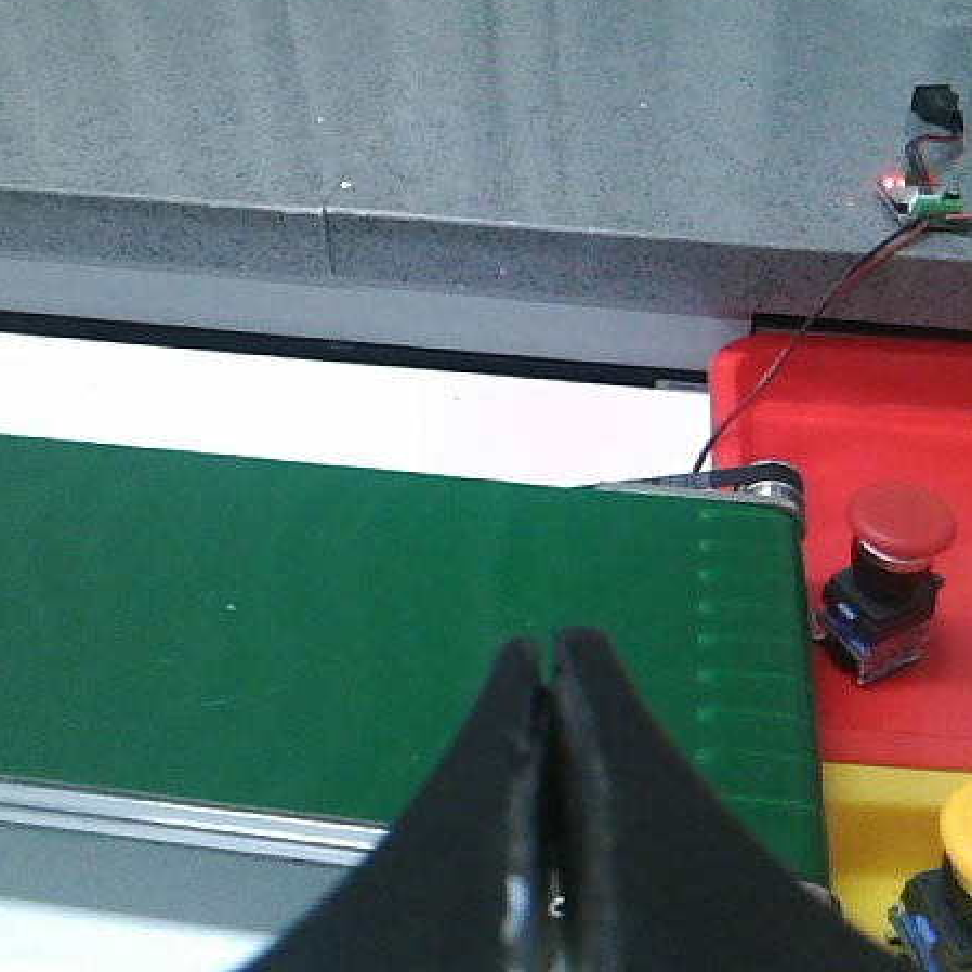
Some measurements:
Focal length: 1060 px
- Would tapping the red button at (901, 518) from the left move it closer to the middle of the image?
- no
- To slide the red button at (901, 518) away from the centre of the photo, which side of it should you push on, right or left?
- left
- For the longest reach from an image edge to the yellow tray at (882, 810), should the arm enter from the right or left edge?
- left
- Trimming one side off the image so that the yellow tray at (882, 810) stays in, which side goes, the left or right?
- left
